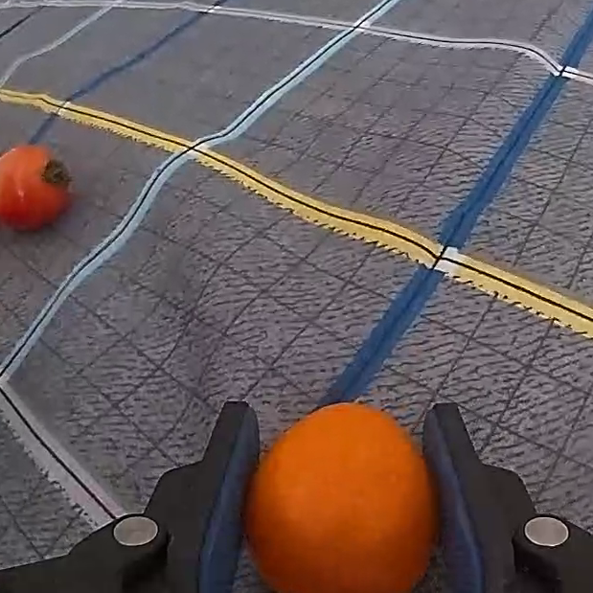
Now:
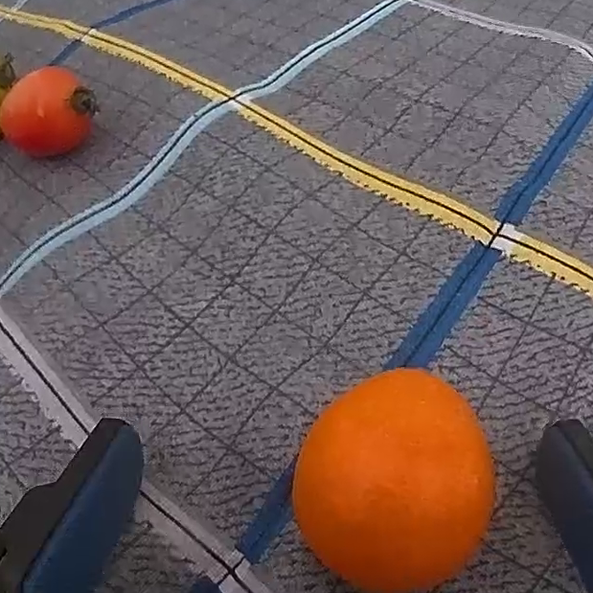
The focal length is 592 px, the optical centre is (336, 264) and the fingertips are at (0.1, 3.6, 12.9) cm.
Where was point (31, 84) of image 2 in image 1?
[6, 164]
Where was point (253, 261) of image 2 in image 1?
[206, 291]
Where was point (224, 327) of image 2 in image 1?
[188, 362]
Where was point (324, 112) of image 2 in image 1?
[278, 154]
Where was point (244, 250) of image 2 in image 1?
[199, 283]
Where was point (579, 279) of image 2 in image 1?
[521, 296]
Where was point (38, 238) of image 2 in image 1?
[28, 308]
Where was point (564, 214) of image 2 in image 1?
[507, 230]
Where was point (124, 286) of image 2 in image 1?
[100, 335]
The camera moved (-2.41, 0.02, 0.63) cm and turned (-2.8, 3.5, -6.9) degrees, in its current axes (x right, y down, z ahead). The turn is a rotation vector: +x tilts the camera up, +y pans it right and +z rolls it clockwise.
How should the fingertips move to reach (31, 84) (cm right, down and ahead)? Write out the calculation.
Match in image 1: (6, 164)
Lens distortion: too large to triangulate
Estimated depth ≈ 18.1 cm
Right of the camera ≈ -10.7 cm
Down from the camera ≈ -6.3 cm
Offset = (right, down, depth) - fingertips = (-10.7, -6.3, 18.1) - (0.1, 3.6, 12.9) = (-10.8, -9.9, 5.2) cm
Between the fingers? no
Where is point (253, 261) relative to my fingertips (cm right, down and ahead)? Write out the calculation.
Match in image 1: (206, 291)
Lens distortion: small
Corrected for the turn = (206, 291) rotated by (2.8, -3.5, 6.9) degrees = (167, 244)
Disparity in x = 167 - 253 = -86 px
Pixels from centre = 167 - 336 = -169 px
Depth = (focal length * move right - pixels from centre * move ahead) / disparity = (592 * (-2.41) - (-169) * 0.63) / (-86) = (-1426.72 - (-106.47)) / (-86) = -1320.25 / (-86) = 15.4 cm
Right of the camera = (x - centre x) * depth / focal length = (253 - 336) * 15.4 / 592 = -2.2 cm
Down from the camera = (y - centre y) * depth / focal length = (261 - 264) * 15.4 / 592 = -0.1 cm
Offset = (right, down, depth) - fingertips = (-2.2, -0.1, 15.4) - (0.1, 3.6, 12.9) = (-2.3, -3.7, 2.5) cm
Between the fingers? no
